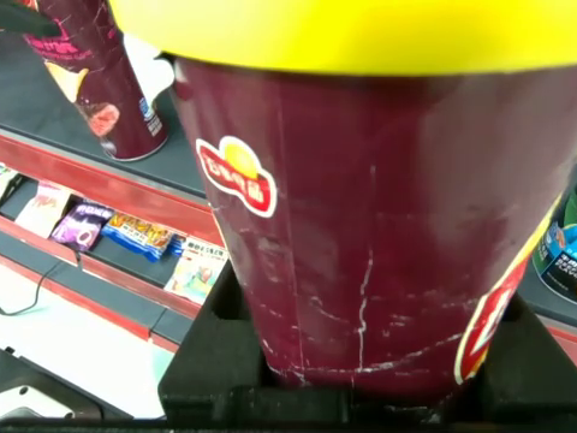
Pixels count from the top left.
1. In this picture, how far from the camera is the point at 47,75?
20.1 in
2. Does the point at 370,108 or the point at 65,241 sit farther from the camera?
the point at 65,241
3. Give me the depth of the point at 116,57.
12.3 in
